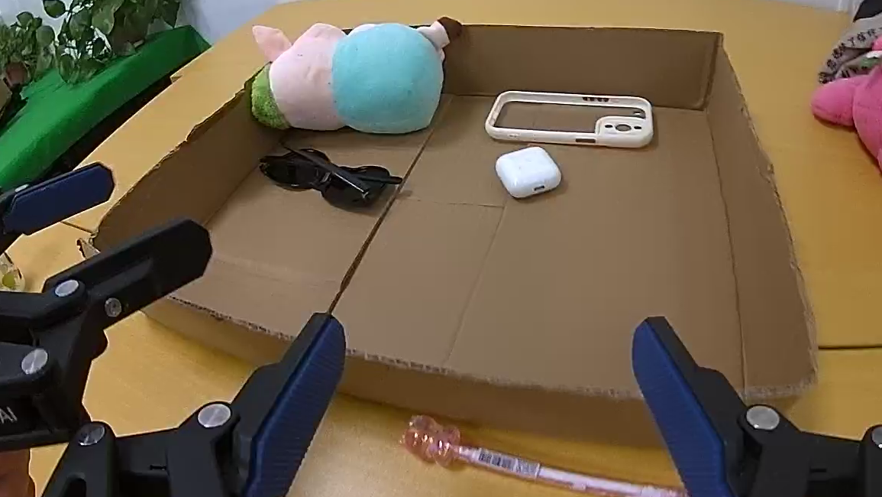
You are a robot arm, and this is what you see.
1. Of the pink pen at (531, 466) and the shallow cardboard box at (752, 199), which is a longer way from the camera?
The shallow cardboard box, it's more distant.
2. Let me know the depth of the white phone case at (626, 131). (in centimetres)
It's 39.5 centimetres away.
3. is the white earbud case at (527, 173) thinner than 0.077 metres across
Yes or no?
Yes.
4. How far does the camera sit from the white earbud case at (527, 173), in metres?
I'd estimate 0.346 metres.
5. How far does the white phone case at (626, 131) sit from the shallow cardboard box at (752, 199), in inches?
6.1 inches or so.
